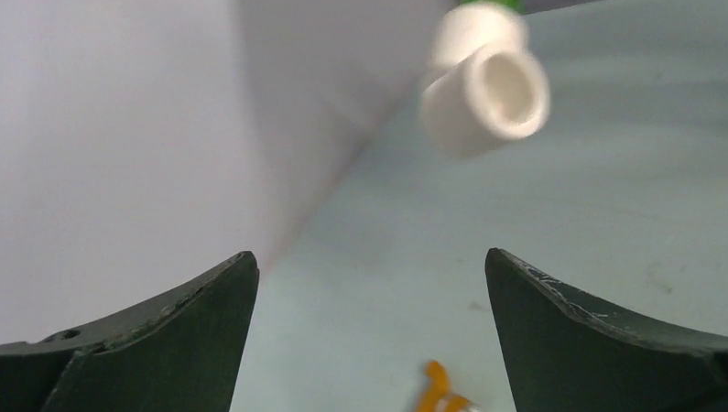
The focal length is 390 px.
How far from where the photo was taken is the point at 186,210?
697 millimetres

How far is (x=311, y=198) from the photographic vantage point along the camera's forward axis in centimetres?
83.8

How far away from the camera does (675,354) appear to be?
53 mm

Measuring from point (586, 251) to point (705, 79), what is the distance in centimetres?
27.5

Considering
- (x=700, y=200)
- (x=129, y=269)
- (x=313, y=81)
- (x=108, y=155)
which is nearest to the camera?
(x=700, y=200)

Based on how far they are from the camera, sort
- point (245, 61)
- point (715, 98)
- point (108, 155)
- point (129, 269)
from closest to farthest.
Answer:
point (715, 98), point (108, 155), point (129, 269), point (245, 61)

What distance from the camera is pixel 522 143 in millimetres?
590

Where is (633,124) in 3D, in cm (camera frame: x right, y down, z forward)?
(34.7, -10.6, 49.4)

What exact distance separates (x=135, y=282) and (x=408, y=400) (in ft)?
1.65

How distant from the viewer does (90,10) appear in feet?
1.83

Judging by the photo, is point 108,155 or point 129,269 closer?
point 108,155

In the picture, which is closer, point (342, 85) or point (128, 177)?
point (128, 177)

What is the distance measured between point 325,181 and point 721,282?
2.171 feet

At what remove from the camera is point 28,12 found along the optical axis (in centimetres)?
52.3

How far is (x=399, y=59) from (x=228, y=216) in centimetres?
51.7

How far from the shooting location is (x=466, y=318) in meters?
0.47

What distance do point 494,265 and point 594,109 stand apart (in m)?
0.52

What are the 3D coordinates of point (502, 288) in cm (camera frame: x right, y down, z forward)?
(4.5, 2.7, 12.7)

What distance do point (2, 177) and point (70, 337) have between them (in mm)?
649

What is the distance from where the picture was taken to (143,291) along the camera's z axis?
0.68 metres

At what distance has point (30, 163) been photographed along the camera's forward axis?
562 millimetres

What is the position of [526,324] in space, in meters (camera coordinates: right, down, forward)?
(0.044, 0.032, 0.106)

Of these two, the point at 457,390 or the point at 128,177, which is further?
the point at 128,177
